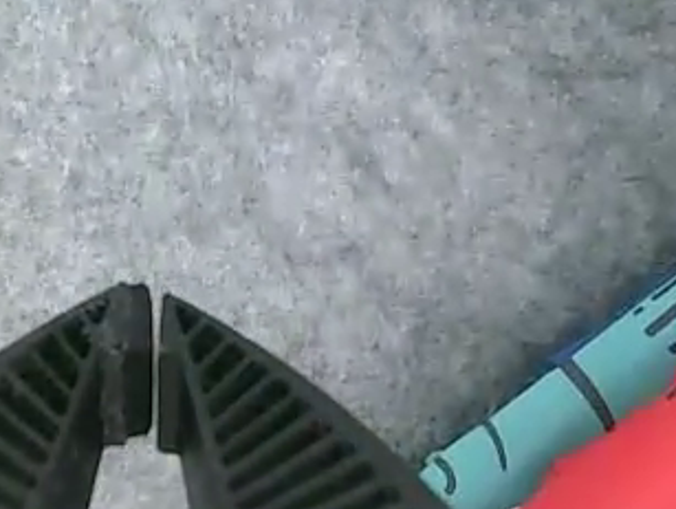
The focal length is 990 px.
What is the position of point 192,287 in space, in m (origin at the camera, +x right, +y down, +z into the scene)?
(-0.037, 0.008, 0.250)

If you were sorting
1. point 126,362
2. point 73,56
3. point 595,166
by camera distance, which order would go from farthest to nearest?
point 595,166, point 73,56, point 126,362

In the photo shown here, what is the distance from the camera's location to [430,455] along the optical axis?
27.2 cm

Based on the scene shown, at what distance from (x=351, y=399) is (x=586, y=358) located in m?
0.06

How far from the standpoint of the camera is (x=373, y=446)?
0.10 metres

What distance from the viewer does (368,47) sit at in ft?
0.78

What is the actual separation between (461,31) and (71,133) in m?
0.10

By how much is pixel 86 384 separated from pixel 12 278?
14.0 cm

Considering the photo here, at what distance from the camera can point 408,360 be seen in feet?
0.87

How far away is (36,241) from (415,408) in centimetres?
10.8

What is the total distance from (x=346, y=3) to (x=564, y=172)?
0.07 metres

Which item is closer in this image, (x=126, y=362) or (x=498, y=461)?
(x=126, y=362)

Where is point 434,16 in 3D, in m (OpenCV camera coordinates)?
(0.023, -0.057, 0.236)

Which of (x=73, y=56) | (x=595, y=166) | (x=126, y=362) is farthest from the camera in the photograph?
(x=595, y=166)

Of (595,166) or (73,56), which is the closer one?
(73,56)

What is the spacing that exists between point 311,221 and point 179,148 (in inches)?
1.49

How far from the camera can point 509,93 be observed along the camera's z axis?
245mm

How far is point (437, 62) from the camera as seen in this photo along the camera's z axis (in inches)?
9.45

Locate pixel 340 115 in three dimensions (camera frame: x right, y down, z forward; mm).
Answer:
(1, -34, 241)

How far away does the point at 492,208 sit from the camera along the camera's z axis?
0.837ft

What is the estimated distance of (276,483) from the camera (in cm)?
9.9

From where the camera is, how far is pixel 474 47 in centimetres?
24.0
